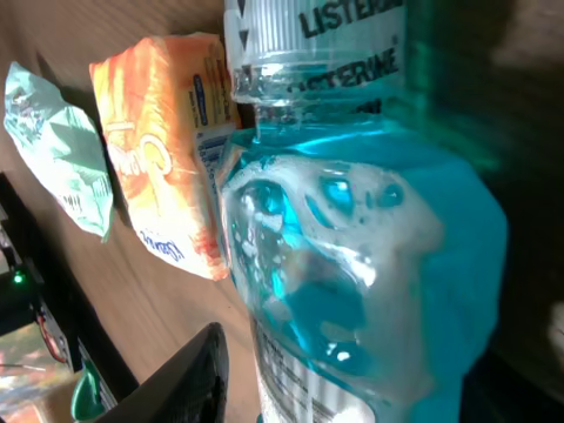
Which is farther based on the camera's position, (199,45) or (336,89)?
(199,45)

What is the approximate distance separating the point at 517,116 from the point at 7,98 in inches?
12.23

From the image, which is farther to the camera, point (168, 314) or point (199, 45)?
point (168, 314)

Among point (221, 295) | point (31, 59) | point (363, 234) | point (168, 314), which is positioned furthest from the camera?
point (31, 59)

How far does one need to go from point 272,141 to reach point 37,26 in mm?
262

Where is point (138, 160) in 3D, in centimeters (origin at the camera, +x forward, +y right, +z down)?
(12.4, -4.5, -1.6)

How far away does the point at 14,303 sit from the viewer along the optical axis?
41.7 centimetres

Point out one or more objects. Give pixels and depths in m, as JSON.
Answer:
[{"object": "bottle", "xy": [354, 236], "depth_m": 0.057}]

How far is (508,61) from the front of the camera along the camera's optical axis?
0.066 meters

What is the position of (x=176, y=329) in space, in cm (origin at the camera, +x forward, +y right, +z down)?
(23.3, -6.2, 7.0)

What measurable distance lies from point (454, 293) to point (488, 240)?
0.011 m

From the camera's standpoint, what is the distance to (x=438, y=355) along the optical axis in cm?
6.0

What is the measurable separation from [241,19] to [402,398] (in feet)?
0.246

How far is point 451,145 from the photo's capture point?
0.258 ft

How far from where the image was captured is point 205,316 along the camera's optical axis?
7.76 inches

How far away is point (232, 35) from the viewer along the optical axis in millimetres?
80

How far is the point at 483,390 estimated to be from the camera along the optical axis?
0.183 ft

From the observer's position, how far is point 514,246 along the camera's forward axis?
0.075m
